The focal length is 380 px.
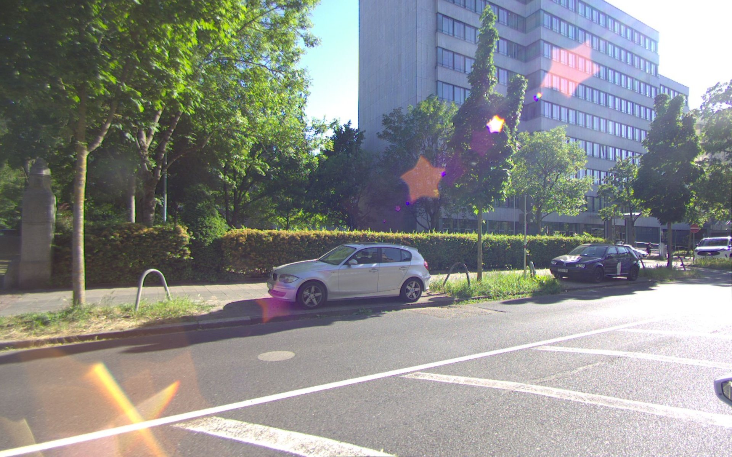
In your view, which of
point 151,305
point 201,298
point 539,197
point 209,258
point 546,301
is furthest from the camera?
point 539,197

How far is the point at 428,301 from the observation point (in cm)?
963

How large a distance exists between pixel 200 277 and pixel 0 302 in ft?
14.4

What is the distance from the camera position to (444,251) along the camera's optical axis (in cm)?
1661

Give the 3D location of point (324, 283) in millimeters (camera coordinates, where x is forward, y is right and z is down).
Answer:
(8319, -979, 1121)

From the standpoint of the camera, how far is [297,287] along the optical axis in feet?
26.6

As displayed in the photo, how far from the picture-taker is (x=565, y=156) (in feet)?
95.2

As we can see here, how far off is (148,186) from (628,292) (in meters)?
16.2

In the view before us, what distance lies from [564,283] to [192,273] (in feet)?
40.6

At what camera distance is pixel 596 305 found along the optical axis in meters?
9.04

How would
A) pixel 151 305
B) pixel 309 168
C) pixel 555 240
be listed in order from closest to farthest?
pixel 151 305 < pixel 555 240 < pixel 309 168

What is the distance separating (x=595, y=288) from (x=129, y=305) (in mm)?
13584

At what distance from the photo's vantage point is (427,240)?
53.1 ft

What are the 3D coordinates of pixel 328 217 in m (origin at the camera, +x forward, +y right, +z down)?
(53.48, -5.77, -1.94)

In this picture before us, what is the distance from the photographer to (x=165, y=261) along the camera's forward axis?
1103cm

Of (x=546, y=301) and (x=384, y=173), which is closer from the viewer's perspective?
(x=546, y=301)

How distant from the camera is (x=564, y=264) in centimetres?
1439

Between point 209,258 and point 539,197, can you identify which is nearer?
point 209,258

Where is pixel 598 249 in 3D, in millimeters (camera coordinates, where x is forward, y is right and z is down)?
(16397, 10037, 749)

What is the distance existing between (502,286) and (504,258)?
762 cm

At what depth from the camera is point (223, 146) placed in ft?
66.8

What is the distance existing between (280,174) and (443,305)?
56.3 feet

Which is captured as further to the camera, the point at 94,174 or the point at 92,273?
the point at 94,174
